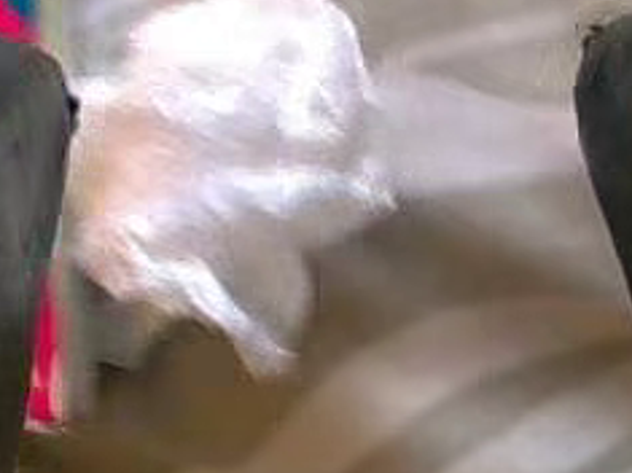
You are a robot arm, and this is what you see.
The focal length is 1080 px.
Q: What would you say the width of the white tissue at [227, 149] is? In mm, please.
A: 38 millimetres.
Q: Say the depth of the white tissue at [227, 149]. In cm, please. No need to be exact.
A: 14 centimetres.
